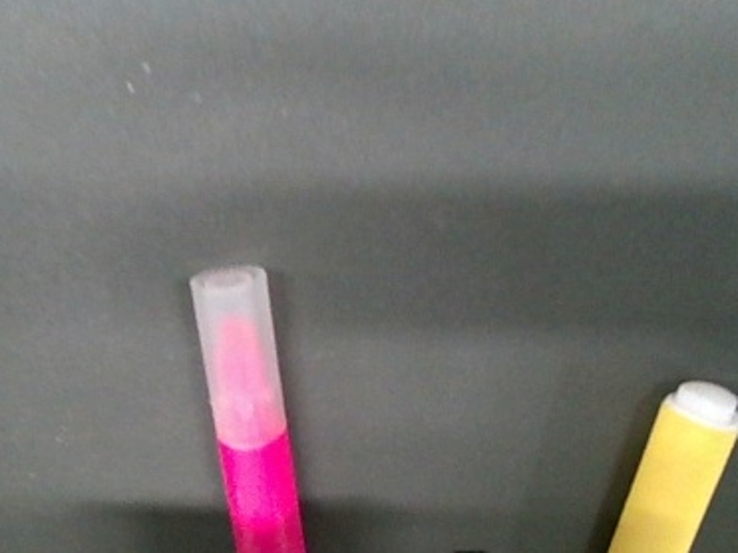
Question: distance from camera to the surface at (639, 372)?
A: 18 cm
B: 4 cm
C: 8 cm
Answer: A: 18 cm

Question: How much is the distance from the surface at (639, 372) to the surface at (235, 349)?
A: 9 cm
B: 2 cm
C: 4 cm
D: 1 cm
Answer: A: 9 cm

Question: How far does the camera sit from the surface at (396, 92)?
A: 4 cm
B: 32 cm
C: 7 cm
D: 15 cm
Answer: D: 15 cm

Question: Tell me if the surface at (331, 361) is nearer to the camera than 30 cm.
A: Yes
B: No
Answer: A: Yes

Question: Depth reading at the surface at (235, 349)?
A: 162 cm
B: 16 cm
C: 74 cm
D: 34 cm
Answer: B: 16 cm

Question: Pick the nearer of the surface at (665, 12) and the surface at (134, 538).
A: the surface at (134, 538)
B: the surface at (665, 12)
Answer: B: the surface at (665, 12)

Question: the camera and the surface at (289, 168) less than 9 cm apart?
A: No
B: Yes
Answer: A: No

